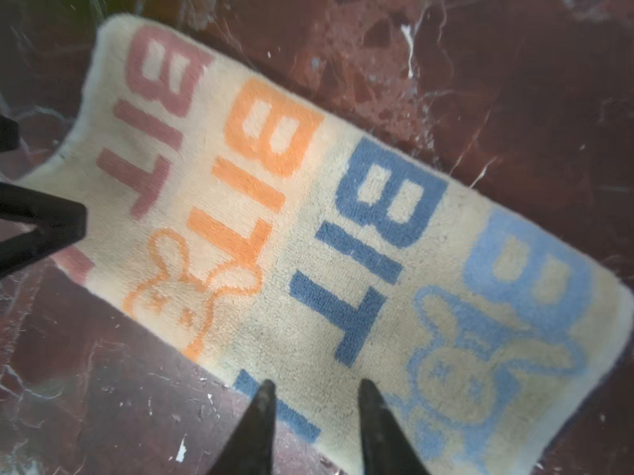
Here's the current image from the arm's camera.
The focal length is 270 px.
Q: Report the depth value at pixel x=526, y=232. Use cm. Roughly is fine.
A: I'd estimate 11 centimeters.
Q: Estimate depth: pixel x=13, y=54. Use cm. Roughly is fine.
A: Estimated at 18 centimeters.
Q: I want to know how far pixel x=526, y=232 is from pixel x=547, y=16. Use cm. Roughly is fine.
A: roughly 11 centimeters
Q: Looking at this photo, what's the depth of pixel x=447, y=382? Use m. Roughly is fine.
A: Roughly 0.11 meters.
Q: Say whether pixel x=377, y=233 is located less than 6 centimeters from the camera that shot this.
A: No.
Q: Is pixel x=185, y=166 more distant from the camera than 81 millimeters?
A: Yes.
